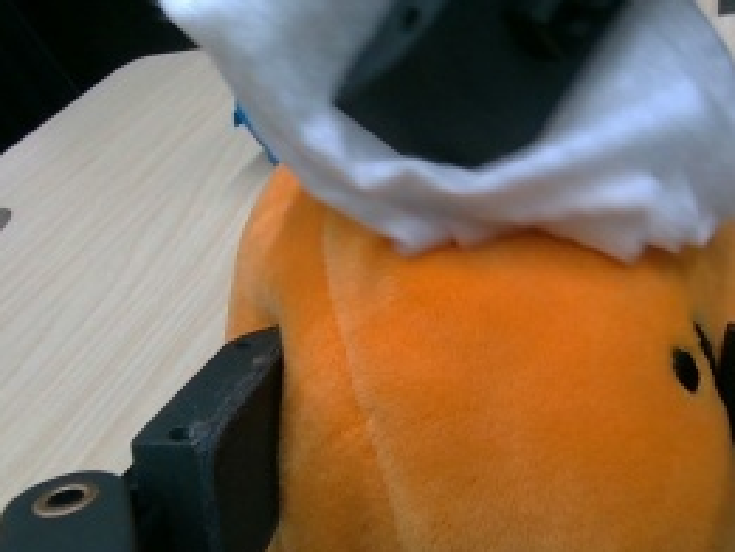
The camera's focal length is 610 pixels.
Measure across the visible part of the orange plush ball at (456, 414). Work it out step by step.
Physical size ≈ 5.4 cm
Opposite edges: (283, 414), (725, 414)
Apparent size = 725 - 283 = 442 px
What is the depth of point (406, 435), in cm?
6.6
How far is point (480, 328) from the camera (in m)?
0.067
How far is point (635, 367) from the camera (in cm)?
6.8
